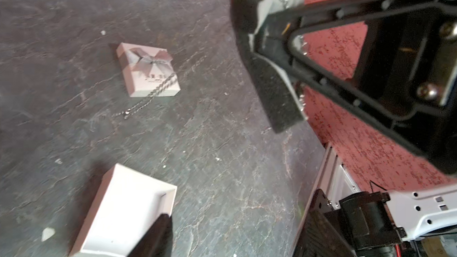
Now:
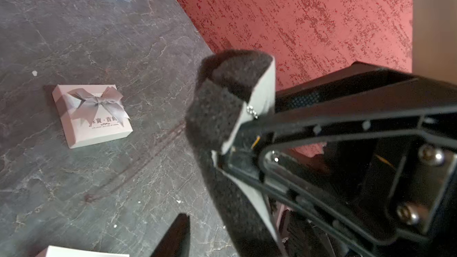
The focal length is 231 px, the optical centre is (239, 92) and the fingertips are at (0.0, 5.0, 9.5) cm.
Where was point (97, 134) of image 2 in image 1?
[151, 87]
